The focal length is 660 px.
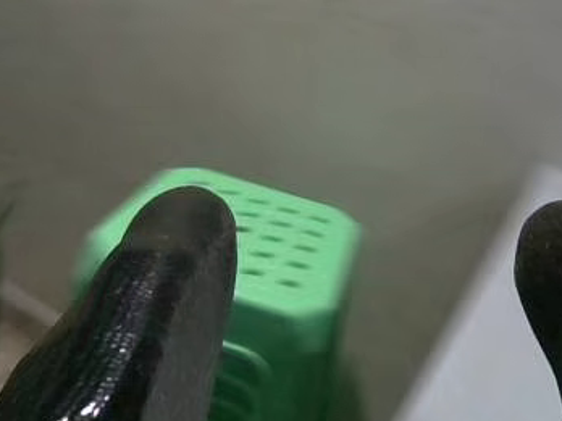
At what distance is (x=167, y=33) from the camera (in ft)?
3.220

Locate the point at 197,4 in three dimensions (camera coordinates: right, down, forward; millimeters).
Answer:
(-120, -299, 943)

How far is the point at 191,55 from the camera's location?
97.3 cm

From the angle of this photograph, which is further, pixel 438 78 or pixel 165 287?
pixel 438 78

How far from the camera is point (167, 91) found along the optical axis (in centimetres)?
101.3

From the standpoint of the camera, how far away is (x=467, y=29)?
0.807 meters

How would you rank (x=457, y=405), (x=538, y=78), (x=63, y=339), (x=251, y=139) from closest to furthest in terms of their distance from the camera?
(x=63, y=339)
(x=457, y=405)
(x=538, y=78)
(x=251, y=139)

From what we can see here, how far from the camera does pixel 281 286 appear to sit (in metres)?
0.671

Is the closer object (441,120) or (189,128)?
(441,120)

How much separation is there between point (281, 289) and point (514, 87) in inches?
15.83

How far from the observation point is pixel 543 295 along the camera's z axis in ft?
0.307

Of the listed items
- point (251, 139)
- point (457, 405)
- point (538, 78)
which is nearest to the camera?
point (457, 405)

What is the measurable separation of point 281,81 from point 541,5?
1.177 ft

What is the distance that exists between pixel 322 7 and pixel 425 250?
0.359 meters

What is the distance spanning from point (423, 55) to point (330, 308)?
369mm

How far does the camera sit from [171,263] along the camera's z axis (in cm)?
7.4

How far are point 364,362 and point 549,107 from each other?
457mm

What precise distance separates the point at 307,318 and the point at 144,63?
0.556 meters

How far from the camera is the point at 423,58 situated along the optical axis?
0.831 metres

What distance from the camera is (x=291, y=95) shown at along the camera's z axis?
0.918 meters

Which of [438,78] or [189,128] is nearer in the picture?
[438,78]

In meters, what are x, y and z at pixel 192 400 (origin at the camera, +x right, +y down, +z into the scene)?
(-0.010, 0.022, 0.078)

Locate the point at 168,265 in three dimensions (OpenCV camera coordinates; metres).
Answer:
(-0.012, 0.006, 0.074)
